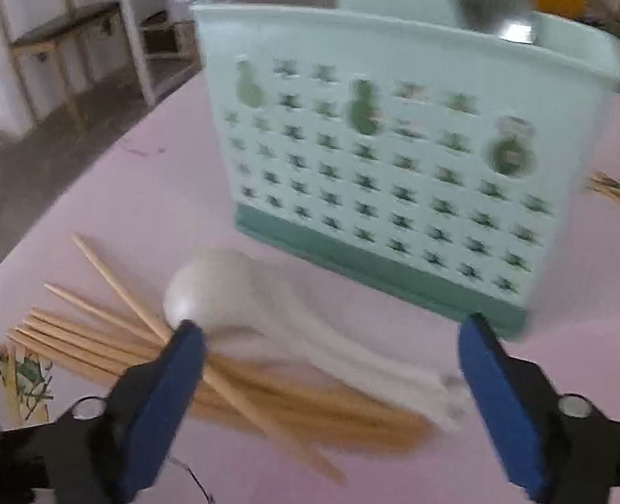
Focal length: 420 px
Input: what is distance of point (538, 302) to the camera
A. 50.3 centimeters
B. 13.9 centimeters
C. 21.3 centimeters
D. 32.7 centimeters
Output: C
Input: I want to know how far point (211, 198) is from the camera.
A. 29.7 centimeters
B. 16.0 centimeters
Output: A
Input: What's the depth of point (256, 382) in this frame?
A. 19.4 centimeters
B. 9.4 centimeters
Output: A
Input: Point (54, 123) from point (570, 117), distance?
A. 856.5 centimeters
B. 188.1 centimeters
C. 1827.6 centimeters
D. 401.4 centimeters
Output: B
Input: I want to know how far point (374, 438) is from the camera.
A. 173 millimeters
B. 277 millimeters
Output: A
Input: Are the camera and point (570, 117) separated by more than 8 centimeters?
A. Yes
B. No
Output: A
